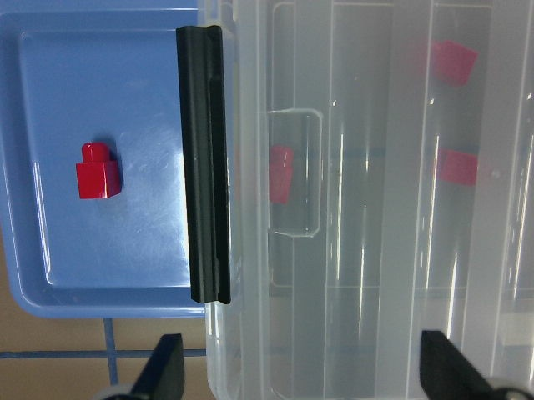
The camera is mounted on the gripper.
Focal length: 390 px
Input: How far does the hand have to reach forward to get level with the red block seen at (98, 178) in centimetres? Roughly is fine.
Output: Around 24 centimetres
Input: How far across, left or right, is the red block seen at (98, 178) from the jaws in centimetres? Roughly is fine.
Output: Left 19 centimetres
Input: quick one: wrist camera frame, up or down for the fingers to point at the red block seen at (98, 178)
Output: Up
